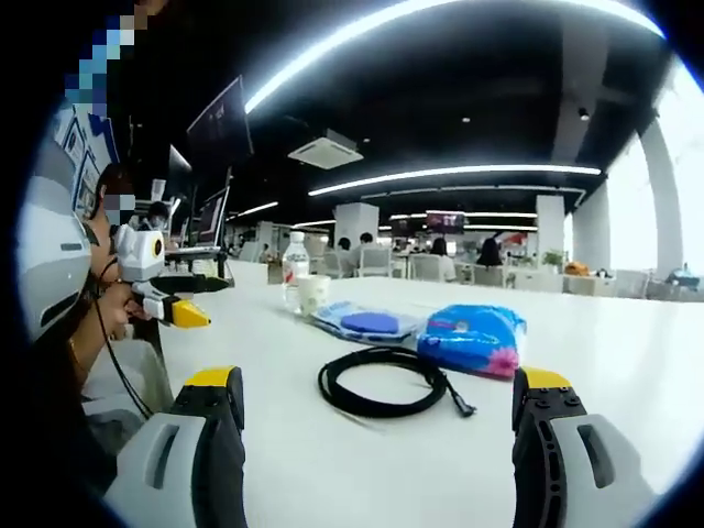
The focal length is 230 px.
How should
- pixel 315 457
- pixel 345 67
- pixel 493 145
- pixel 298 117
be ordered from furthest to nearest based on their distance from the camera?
pixel 493 145, pixel 298 117, pixel 345 67, pixel 315 457

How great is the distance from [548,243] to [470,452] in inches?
211.20

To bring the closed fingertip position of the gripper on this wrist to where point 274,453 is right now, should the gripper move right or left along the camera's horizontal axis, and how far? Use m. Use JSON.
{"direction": "left", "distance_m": 0.079}

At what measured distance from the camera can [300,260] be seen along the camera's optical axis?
19.36 inches

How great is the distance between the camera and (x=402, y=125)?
2.883 meters

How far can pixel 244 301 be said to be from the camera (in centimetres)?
55.2

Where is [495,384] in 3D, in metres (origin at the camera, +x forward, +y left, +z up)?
(0.212, -0.137, -0.130)

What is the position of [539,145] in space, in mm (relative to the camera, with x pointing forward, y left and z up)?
(2604, -2614, 1914)

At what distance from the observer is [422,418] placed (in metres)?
0.168

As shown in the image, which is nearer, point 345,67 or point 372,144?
point 345,67

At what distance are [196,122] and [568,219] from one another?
594.4 centimetres

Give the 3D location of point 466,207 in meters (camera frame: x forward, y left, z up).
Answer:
(4.892, -2.134, 1.369)

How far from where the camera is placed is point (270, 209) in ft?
16.362

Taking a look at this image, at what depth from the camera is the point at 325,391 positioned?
0.202 meters

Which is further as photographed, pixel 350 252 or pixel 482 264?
pixel 350 252

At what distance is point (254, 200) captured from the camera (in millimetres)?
4872

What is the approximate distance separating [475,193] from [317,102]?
12.239 feet

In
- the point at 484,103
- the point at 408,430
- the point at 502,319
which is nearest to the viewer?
the point at 408,430

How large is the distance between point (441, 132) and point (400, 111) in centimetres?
74.9

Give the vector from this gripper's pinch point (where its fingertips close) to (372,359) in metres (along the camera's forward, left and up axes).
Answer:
(0.150, 0.012, -0.059)

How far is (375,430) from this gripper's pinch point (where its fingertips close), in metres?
0.078

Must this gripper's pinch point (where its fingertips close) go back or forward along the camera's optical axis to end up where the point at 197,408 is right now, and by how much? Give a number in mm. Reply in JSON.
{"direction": "back", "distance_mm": 71}

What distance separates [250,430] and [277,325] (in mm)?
282

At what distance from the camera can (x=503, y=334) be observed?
0.789 feet

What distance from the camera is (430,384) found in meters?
0.224

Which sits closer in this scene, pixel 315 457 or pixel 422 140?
pixel 315 457

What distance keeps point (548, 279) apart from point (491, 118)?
224.2 cm
